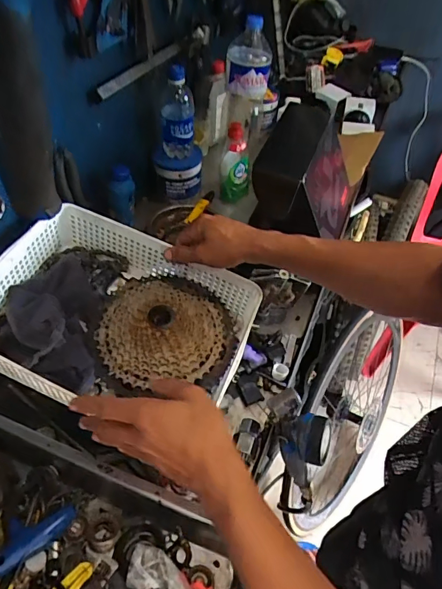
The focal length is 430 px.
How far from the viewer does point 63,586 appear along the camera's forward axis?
16.33 inches

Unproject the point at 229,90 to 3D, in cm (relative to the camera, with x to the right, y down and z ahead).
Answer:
(1.9, -43.7, 91.4)

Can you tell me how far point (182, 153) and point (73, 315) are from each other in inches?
17.95

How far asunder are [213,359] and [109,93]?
1.515 feet

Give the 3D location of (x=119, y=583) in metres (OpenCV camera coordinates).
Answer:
(-0.102, 0.291, 0.429)

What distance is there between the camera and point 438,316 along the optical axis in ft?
1.528

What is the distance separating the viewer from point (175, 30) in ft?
2.774

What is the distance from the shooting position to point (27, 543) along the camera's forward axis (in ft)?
1.405

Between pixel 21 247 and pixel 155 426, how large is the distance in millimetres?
337

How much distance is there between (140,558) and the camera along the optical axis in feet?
1.396

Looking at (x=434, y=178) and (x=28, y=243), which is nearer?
(x=28, y=243)

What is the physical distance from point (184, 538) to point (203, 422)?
0.168 metres

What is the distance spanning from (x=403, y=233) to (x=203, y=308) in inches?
31.11

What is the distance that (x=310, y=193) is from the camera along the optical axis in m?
0.639

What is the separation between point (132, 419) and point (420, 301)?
32.4 cm

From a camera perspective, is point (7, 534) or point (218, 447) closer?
point (218, 447)

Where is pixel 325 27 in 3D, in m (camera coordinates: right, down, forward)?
(0.350, -0.892, 1.421)

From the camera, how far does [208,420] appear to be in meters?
0.385

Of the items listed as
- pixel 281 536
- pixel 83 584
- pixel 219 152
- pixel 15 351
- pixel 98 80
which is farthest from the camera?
pixel 219 152

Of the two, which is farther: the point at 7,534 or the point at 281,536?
the point at 7,534

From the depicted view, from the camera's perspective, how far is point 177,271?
0.634 meters

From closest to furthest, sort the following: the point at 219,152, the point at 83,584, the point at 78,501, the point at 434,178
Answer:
the point at 83,584
the point at 78,501
the point at 219,152
the point at 434,178

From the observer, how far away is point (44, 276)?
617mm
